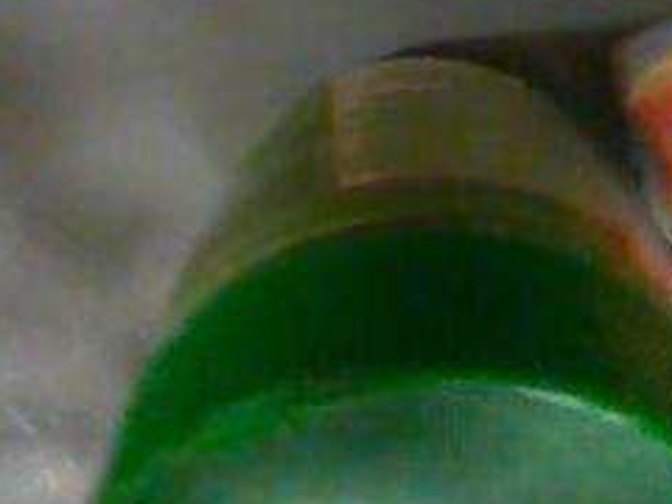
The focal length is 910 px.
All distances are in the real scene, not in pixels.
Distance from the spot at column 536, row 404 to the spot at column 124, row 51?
approximately 95 mm
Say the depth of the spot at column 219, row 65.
approximately 137 mm
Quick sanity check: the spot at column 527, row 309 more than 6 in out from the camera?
no
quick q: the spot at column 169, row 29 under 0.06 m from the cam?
no
